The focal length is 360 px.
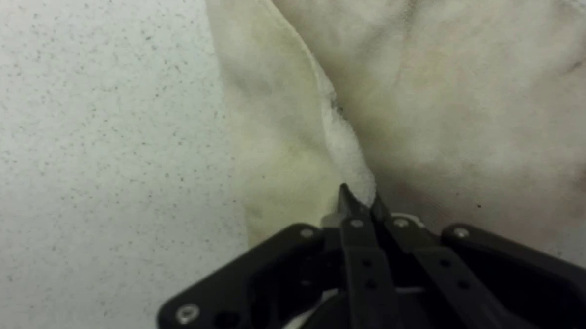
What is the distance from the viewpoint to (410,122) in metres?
0.206

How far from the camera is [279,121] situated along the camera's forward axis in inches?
8.25

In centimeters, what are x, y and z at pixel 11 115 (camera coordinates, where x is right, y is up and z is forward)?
(-17.5, 3.1, 22.2)

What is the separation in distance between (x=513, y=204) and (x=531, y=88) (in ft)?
0.225

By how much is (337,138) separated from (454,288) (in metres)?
0.094

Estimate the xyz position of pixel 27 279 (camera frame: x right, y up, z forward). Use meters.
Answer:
(-0.189, -0.082, 0.256)

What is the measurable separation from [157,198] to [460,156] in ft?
0.617

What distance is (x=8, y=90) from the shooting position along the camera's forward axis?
0.715ft

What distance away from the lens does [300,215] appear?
8.77 inches

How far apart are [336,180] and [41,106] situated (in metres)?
0.185

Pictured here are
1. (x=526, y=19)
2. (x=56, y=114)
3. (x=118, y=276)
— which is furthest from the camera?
(x=118, y=276)

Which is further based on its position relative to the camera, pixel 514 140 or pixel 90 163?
pixel 90 163

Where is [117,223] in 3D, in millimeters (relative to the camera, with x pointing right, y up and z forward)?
(-117, -40, 240)

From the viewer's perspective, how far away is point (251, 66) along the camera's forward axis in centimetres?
20.2

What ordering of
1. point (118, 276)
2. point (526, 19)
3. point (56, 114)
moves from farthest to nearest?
point (118, 276)
point (56, 114)
point (526, 19)

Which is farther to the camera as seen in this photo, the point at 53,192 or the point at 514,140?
the point at 53,192

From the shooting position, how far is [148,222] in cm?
23.8

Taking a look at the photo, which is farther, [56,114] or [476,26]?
[56,114]

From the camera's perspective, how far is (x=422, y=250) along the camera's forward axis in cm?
10.4

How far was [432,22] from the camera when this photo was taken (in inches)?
7.58

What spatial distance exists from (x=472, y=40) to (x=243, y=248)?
0.184 metres

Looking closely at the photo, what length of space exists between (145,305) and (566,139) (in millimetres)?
288

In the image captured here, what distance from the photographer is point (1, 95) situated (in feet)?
0.718
